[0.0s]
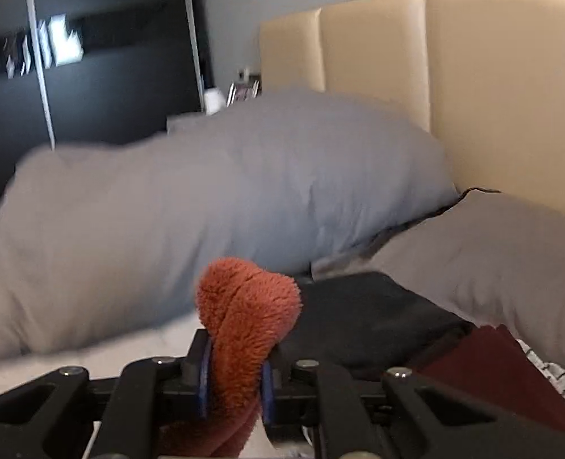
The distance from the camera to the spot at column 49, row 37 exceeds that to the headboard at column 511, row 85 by 1.16 m.
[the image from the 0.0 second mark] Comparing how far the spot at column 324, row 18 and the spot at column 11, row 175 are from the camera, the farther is the spot at column 11, row 175.
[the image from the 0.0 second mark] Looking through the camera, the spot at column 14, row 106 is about 1.87 m away.
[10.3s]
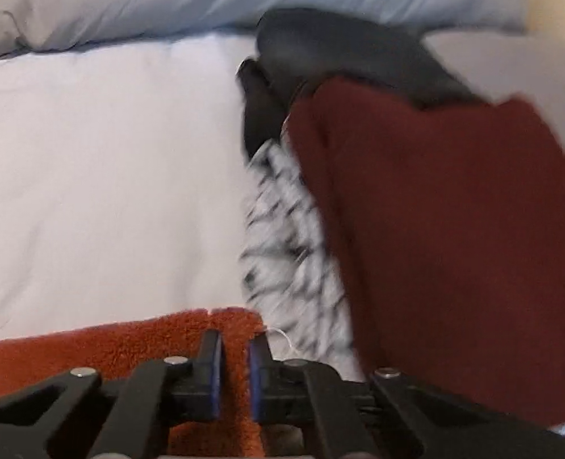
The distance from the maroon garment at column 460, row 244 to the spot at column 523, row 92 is 0.36 m.
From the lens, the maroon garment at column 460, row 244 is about 0.20 m away.
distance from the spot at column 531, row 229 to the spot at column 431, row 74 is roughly 0.25 m
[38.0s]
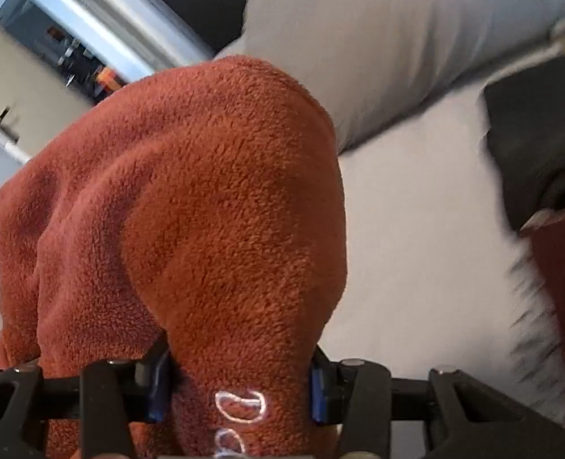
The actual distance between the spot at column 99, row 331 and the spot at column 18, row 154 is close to 2.36 m.
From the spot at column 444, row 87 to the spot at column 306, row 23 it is 0.30 m.
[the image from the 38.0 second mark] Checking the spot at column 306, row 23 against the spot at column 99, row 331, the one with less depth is the spot at column 99, row 331.
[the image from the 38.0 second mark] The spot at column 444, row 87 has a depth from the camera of 0.58 m.
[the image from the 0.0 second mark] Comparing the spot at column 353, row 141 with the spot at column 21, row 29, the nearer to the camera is the spot at column 353, row 141.
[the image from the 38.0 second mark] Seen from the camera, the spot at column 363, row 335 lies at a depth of 0.47 m.
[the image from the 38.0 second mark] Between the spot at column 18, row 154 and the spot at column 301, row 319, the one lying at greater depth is the spot at column 18, row 154.
